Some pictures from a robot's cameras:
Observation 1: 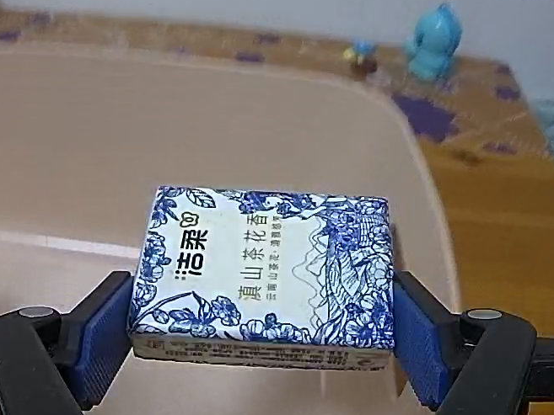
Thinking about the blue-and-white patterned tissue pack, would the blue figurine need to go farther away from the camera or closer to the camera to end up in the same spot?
Closer
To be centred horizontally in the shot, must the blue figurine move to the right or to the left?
Left
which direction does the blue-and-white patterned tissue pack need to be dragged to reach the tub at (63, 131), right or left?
Left
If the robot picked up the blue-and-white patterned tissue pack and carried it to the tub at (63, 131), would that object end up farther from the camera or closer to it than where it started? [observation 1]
Farther
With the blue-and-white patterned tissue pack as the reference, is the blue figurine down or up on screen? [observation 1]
Up
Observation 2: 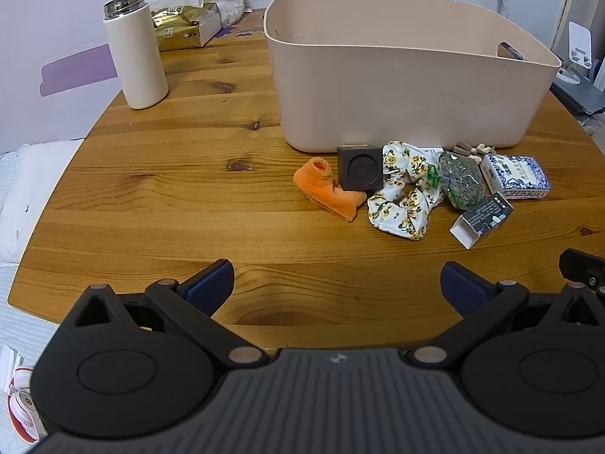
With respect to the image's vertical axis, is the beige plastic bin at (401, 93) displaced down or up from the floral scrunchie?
Up
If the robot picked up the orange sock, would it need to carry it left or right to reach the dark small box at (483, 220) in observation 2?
Right
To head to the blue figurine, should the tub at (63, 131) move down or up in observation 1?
Up
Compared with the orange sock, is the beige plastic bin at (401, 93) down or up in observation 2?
Up
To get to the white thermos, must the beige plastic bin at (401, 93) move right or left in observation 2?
Left
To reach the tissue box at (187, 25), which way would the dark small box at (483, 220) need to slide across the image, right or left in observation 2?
Left
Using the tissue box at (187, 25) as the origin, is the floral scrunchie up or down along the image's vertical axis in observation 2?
Down
